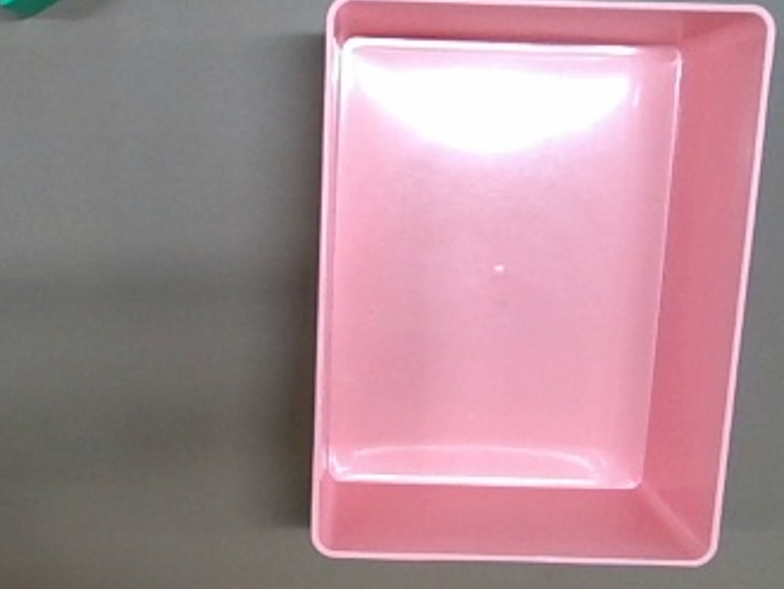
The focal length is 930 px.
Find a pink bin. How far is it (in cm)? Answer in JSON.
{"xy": [544, 163], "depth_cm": 59.8}
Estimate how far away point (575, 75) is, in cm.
58.7
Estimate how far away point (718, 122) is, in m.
0.540
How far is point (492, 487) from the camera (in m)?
0.640
